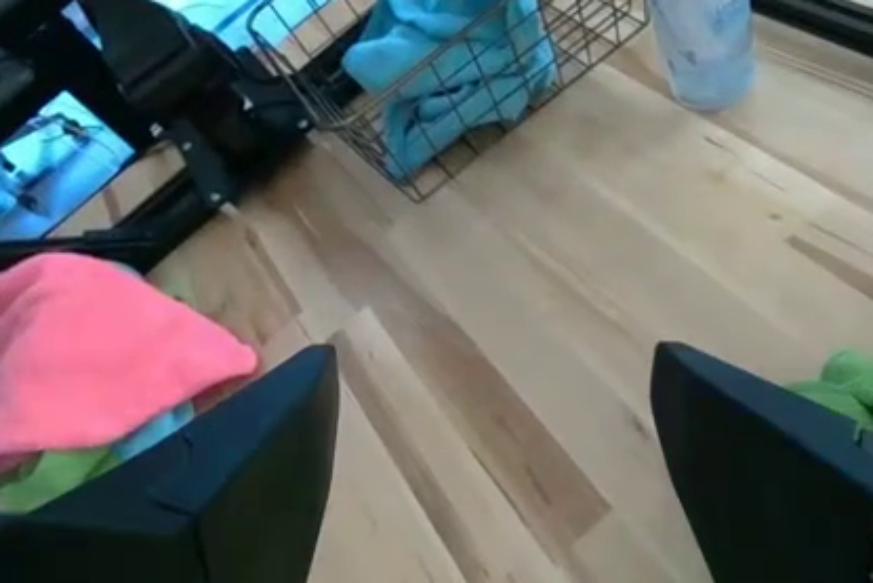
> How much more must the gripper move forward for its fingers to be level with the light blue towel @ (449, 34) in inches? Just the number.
16.9
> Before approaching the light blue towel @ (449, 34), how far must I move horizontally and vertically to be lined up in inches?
0.2 to the left and 1.2 up
